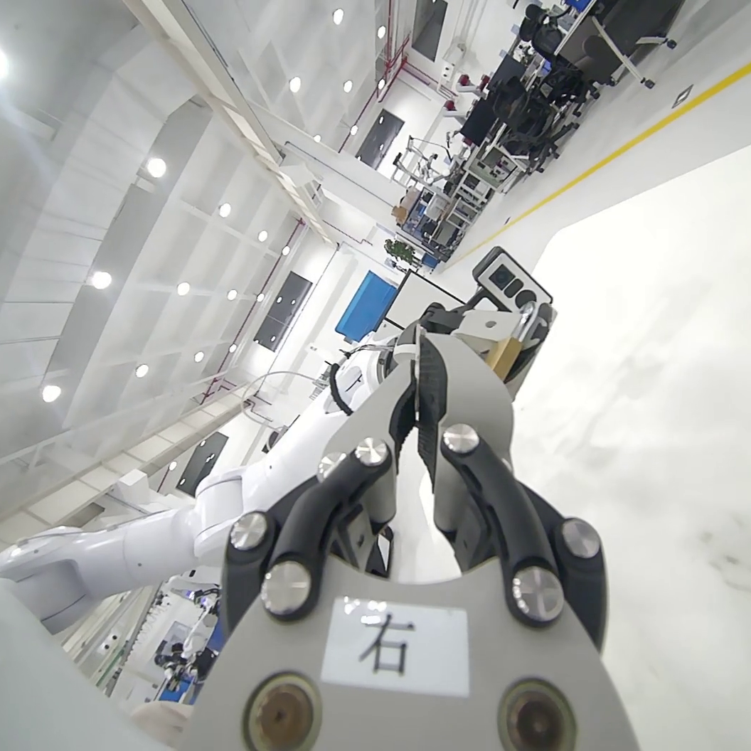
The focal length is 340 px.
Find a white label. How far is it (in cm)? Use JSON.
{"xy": [380, 645], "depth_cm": 5.6}
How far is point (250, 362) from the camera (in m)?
6.273
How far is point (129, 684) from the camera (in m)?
3.072
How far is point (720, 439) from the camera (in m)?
0.216
